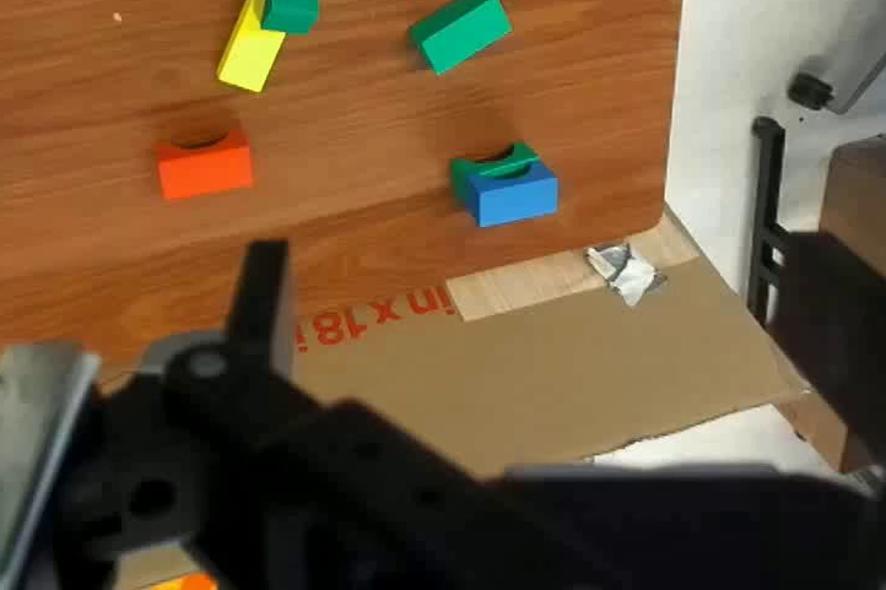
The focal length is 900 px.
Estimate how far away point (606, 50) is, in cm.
66.9
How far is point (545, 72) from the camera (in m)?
0.664
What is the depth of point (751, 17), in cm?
152.9
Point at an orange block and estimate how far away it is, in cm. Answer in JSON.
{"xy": [198, 169], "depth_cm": 61.0}
